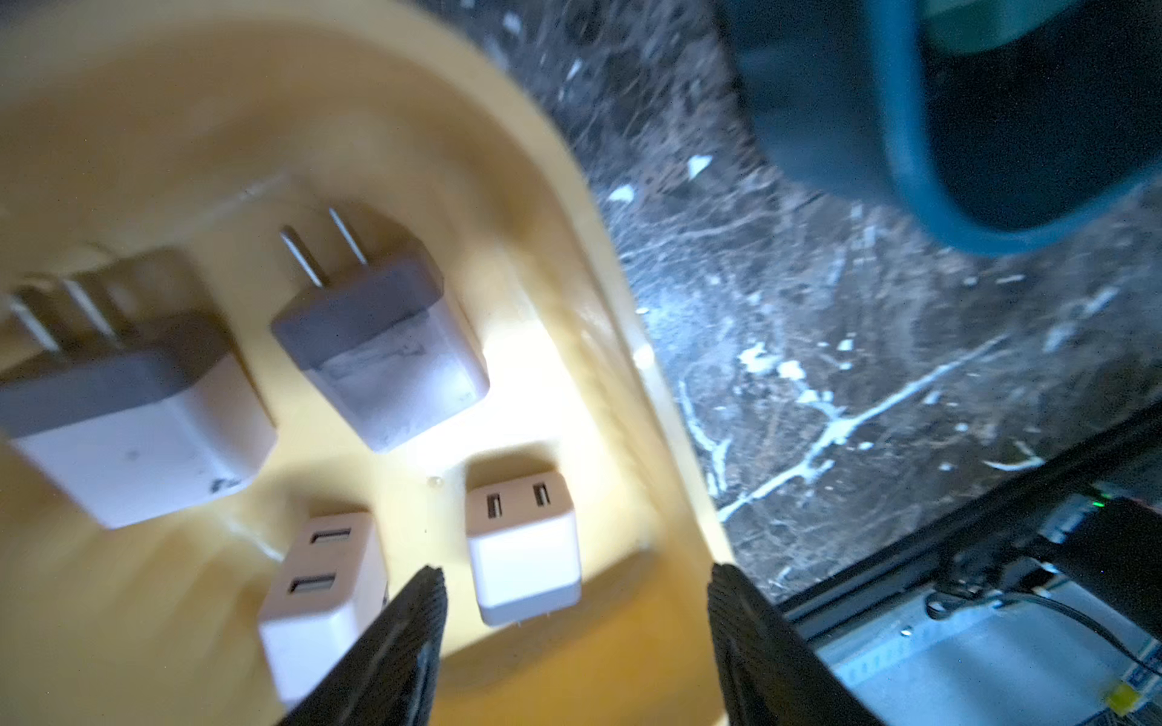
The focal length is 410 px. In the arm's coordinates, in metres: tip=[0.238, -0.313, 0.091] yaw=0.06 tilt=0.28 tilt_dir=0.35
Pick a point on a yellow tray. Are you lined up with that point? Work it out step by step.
Yellow tray: at (123, 601)
Going straight down, the gripper lands at: (526, 426)
Offset right in the image: about -0.117 m
Offset up in the image: about -0.018 m
Image right, in the arm's axes = (cos(yaw), sin(yaw)) = (cos(0.06), sin(0.06)) = (0.998, 0.060)
Image up, in the arm's axes = (-sin(yaw), cos(yaw)) = (-0.060, 0.998)
Move = offset right * image right + offset up * image up = -0.117 * (0.998, 0.060) + (-0.018) * (-0.060, 0.998) = (-0.116, -0.025) m
New position = tip + move = (0.238, -0.313) + (-0.116, -0.025) = (0.122, -0.338) m
Length of the move = sqrt((-0.116)^2 + (-0.025)^2) = 0.119 m
Lined up (within 0.02 m)? 0.119 >= 0.02, so no
